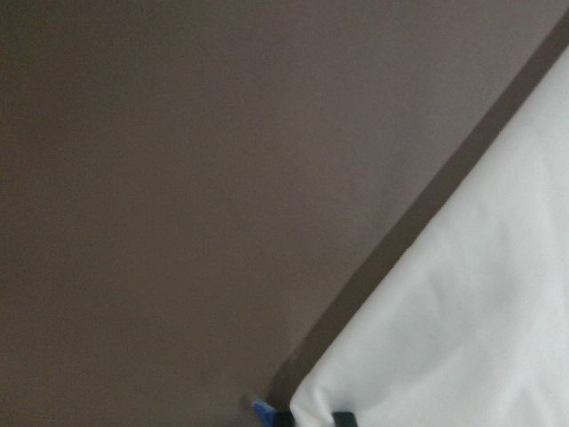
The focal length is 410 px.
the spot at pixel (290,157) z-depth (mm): 161
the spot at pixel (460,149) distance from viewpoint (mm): 169
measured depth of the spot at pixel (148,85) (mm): 155
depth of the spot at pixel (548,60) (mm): 173
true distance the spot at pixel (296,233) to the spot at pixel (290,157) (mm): 30
